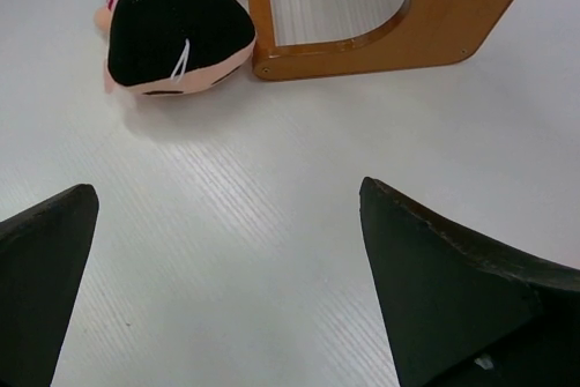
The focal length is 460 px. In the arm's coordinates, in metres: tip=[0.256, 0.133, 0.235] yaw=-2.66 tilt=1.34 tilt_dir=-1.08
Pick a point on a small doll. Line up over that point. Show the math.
Small doll: pixel (179, 34)
Spot straight below the gripper: (251, 287)
Gap right in the picture ≈ -0.045 m
Gap up in the picture ≈ 0.161 m
Picture right, in the arm's axes = (cos(yaw), sin(yaw)) = (cos(-2.66), sin(-2.66)) = (-0.886, -0.463)
Picture up, in the arm's axes = (-sin(yaw), cos(yaw)) = (0.463, -0.886)
Move = gap right · picture right + gap up · picture up = -0.045 · (-0.886, -0.463) + 0.161 · (0.463, -0.886) = (0.114, -0.122) m
New position = tip + move = (0.256, 0.133) + (0.114, -0.122) = (0.370, 0.011) m
Length of the move = √(0.114² + (-0.122)²) = 0.167 m
Lined up before the move (within 0.02 m)? 0.167 ≥ 0.02, so no
